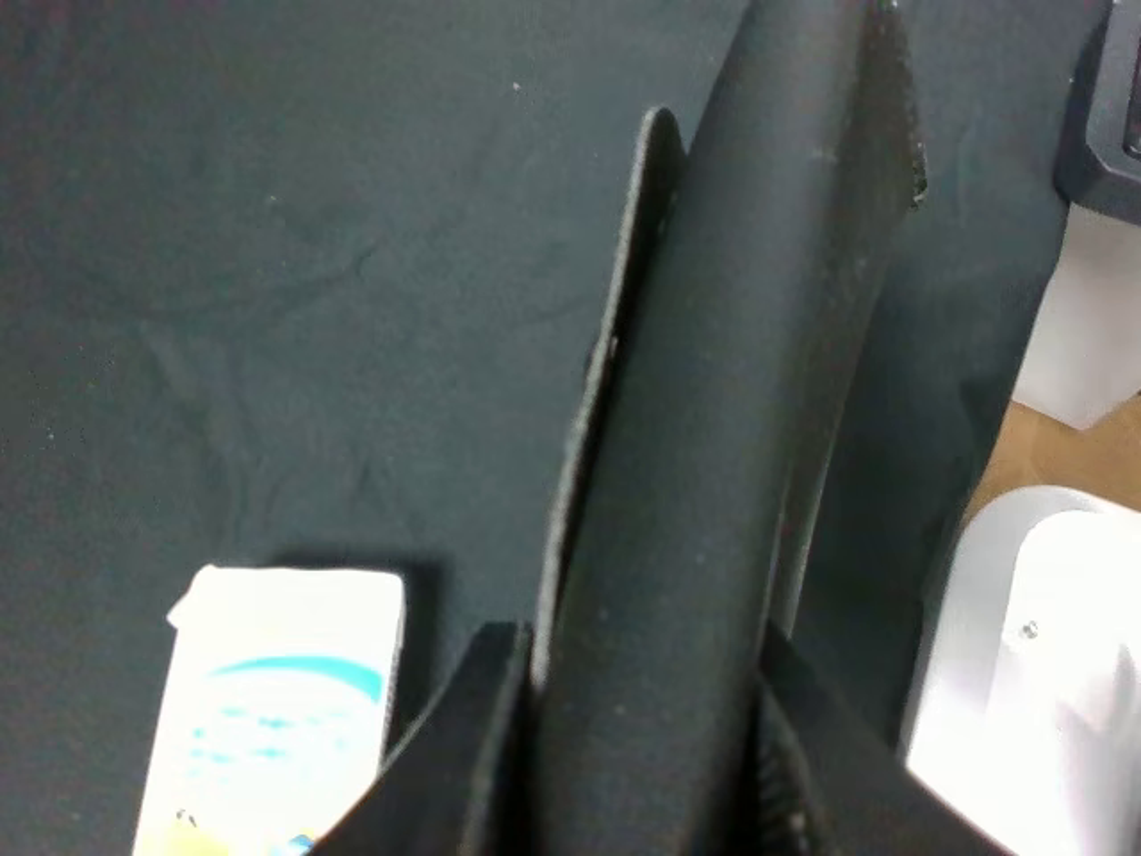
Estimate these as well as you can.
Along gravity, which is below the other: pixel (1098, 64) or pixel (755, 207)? pixel (1098, 64)
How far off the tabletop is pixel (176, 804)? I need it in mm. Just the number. 42
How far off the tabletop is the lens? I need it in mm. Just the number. 378
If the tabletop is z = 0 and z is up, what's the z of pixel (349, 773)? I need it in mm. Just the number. 41
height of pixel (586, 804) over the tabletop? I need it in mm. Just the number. 288
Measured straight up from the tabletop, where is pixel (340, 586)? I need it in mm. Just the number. 42
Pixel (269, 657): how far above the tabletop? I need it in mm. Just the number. 42
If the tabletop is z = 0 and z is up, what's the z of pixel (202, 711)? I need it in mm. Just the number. 42
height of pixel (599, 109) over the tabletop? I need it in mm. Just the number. 0
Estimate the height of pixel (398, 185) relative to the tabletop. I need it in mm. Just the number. 0
